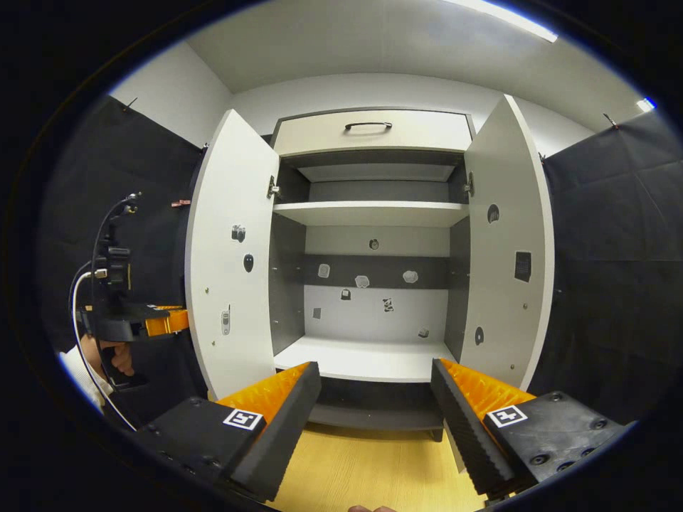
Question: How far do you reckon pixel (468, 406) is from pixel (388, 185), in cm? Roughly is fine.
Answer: 67 cm.

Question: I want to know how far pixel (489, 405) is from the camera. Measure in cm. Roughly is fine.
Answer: 6 cm.

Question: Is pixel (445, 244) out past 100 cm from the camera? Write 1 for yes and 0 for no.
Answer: 0

